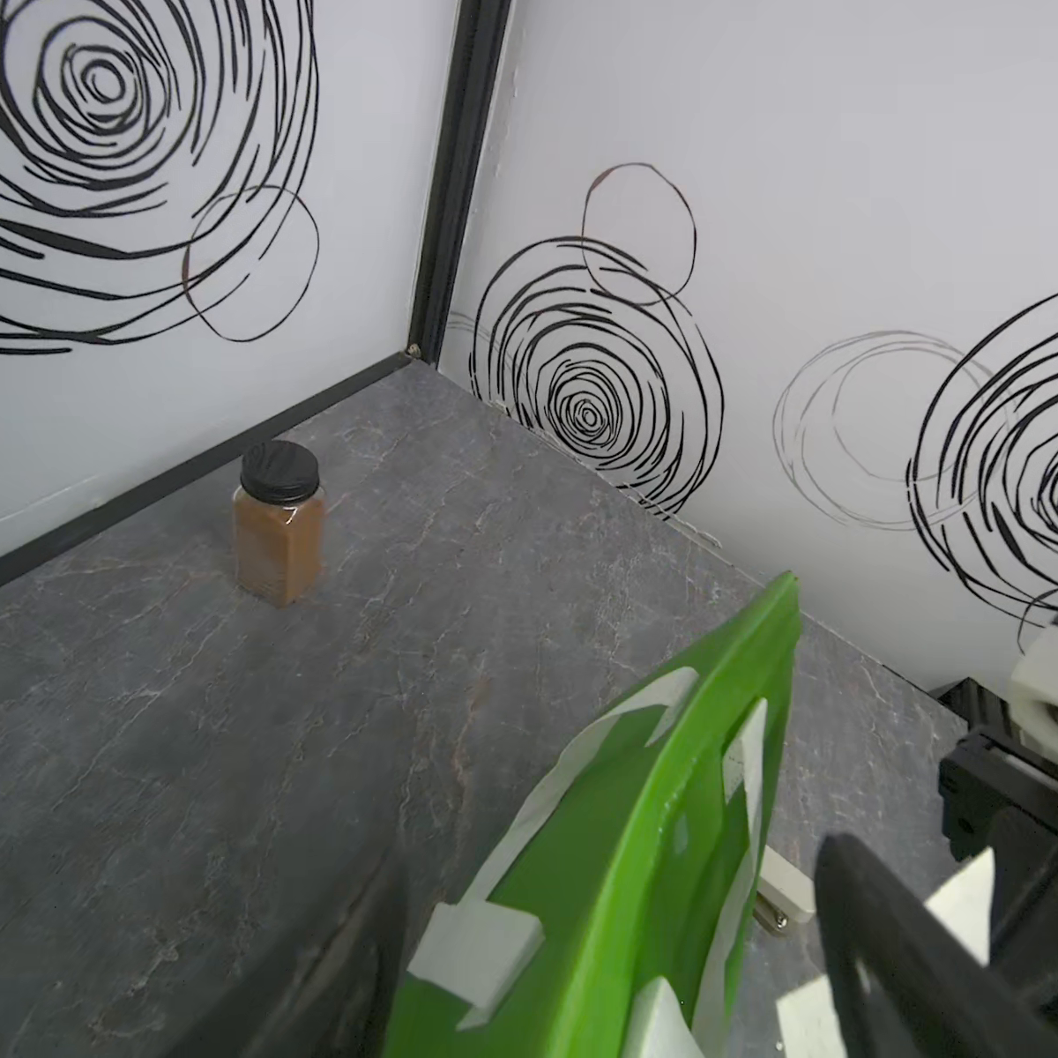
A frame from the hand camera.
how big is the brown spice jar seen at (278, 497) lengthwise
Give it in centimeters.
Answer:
11.2 cm.
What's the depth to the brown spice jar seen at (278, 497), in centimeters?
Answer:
36.0 cm.
